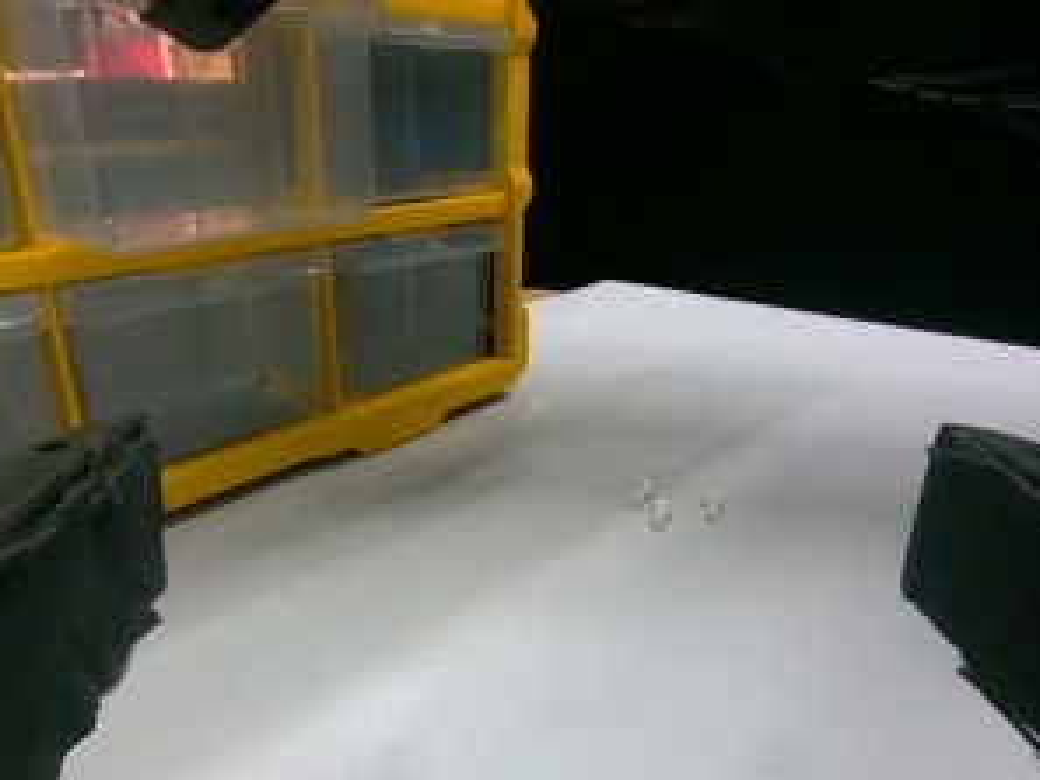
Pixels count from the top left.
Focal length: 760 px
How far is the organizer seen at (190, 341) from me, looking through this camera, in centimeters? Looks like 31.6 centimeters.
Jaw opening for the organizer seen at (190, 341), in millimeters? 107 millimeters, roughly.
